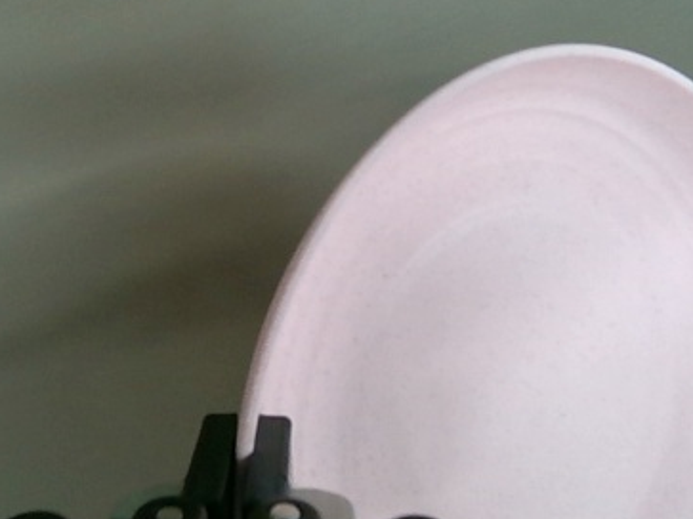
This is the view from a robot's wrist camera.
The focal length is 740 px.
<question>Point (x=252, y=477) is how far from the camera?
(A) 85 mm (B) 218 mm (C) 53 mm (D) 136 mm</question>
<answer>D</answer>
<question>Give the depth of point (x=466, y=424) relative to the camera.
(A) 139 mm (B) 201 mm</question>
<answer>B</answer>
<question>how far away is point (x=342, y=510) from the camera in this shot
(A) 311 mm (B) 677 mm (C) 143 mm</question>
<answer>C</answer>
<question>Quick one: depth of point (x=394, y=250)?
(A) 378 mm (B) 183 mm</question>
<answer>B</answer>
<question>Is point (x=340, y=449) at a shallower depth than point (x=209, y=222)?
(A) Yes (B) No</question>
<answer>A</answer>
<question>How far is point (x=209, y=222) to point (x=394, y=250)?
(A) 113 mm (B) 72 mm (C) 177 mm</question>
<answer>A</answer>
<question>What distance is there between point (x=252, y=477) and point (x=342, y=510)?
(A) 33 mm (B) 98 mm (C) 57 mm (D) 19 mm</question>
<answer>D</answer>
